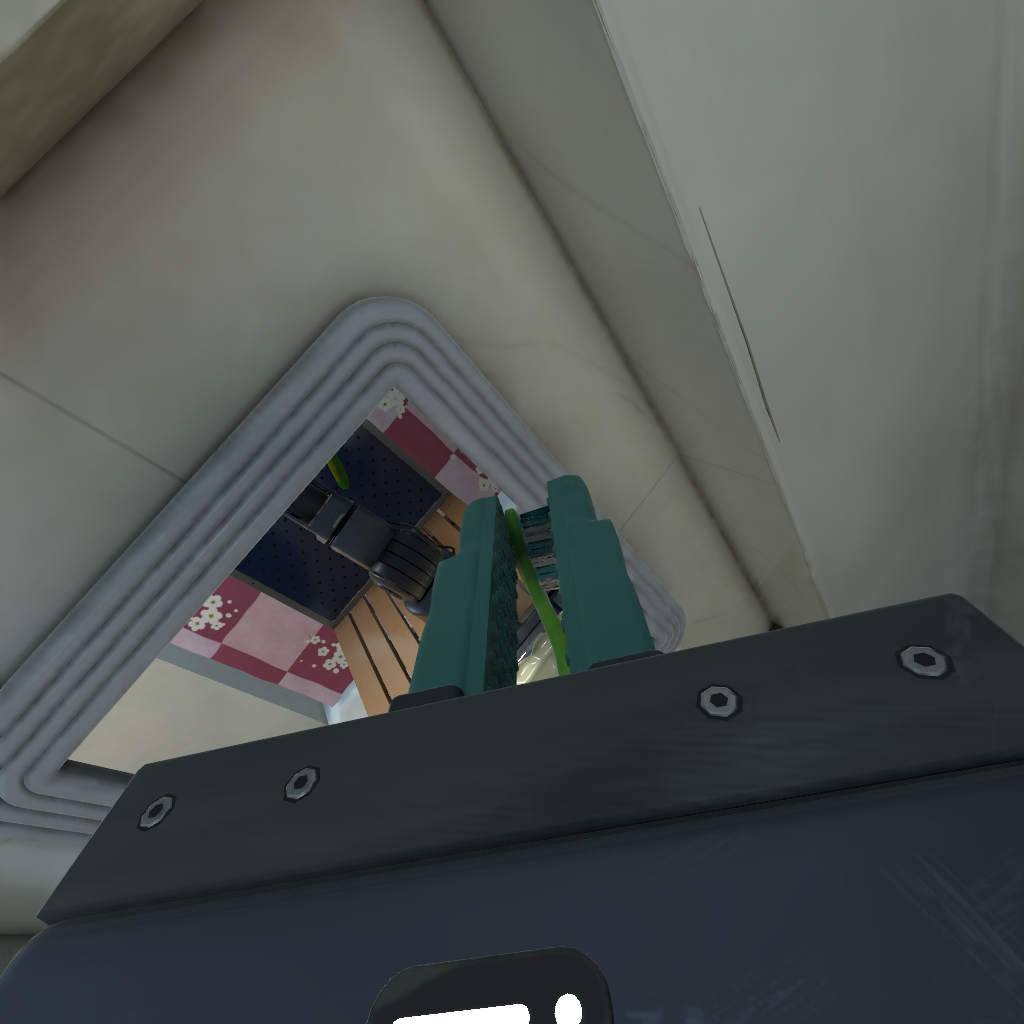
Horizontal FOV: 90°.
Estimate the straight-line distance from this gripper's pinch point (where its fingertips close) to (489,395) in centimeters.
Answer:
19.5

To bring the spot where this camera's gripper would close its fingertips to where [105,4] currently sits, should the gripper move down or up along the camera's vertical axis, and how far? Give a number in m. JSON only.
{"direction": "up", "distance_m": 0.150}

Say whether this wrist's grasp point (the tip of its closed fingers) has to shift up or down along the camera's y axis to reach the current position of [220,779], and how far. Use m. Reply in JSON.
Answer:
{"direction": "down", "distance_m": 0.034}

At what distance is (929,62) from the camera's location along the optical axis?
0.347m

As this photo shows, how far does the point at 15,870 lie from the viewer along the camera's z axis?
29.8cm

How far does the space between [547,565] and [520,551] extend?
0.46 inches

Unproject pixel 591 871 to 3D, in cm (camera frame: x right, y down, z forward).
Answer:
(0.7, 3.1, 4.4)

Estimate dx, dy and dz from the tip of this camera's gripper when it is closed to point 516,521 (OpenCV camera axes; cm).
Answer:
(-0.4, 0.2, -0.7)

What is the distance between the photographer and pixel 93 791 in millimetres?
283

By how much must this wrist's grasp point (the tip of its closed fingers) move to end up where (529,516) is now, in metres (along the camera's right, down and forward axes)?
(0.000, 0.000, -0.002)

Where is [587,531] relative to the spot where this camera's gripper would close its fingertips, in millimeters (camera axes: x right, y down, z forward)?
(11, 3, -37)

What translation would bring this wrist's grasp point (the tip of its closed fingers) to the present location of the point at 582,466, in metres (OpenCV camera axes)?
(0.056, -0.041, 0.291)

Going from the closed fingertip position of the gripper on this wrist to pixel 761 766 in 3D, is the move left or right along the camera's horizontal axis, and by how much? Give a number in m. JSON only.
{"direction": "right", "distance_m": 0.018}

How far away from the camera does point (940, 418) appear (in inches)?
23.40

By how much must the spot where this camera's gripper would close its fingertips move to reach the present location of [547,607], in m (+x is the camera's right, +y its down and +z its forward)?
(0.005, 0.029, 0.007)

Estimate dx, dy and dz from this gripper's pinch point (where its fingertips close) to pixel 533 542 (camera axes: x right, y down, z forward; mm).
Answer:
(1, 8, -3)

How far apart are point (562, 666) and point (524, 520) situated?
0.055m

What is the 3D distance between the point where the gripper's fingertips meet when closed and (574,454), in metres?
0.289

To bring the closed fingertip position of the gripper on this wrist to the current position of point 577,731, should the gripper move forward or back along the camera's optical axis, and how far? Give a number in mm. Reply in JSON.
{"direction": "back", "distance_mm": 95}
